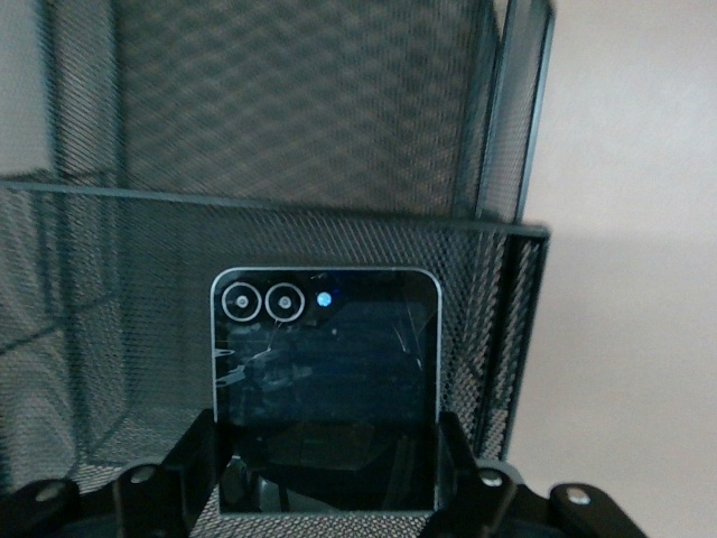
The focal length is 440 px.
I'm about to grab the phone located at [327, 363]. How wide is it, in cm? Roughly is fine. 7
